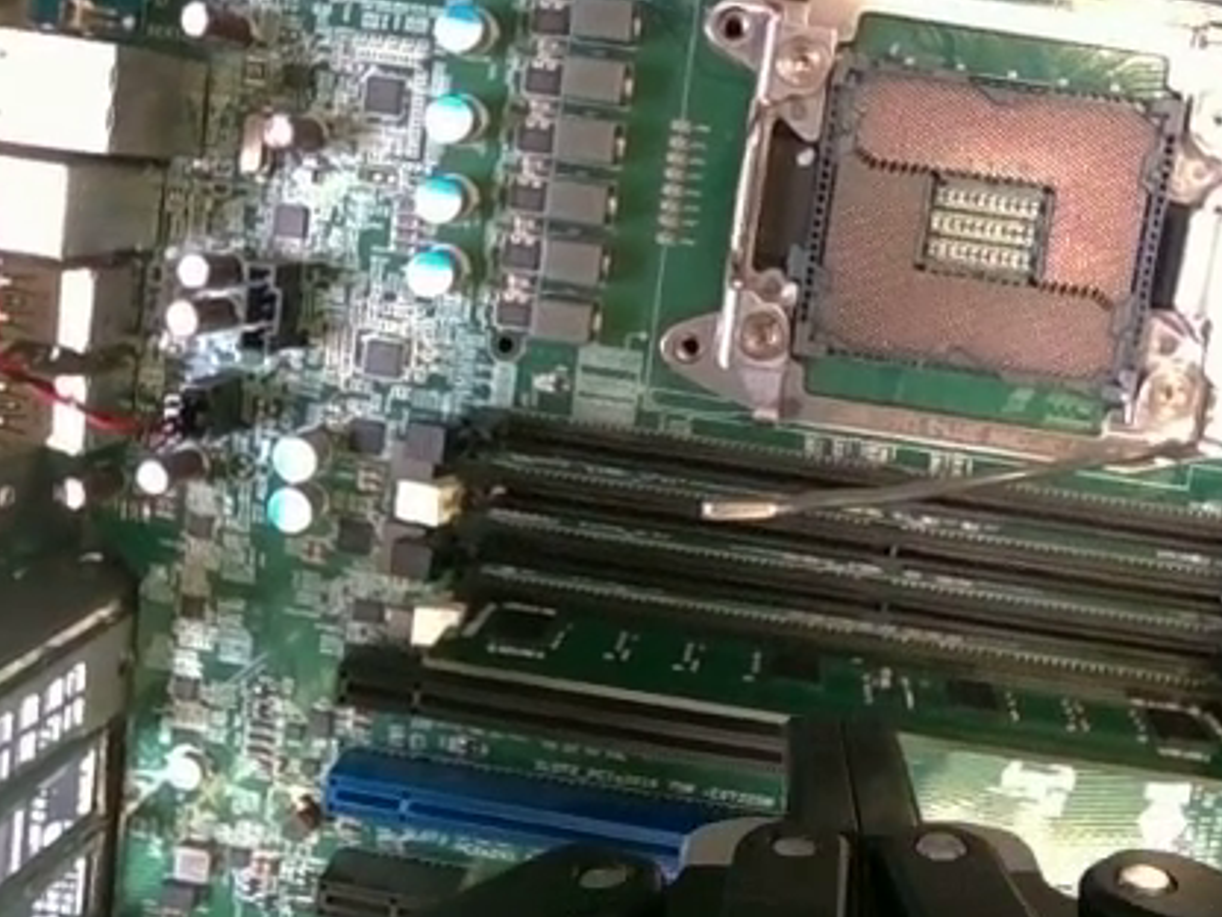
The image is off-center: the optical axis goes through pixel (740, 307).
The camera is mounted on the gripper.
in camera coordinates (x forward, y right, z down), what is the position of the CPU socket? use centimeters. (20.0, 4.1, -1.7)
Please state where the ram is relative to the camera as three numbers (x, y, z) in centimeters, using axes x forward, y right, z down. (19.9, 3.2, 6.5)
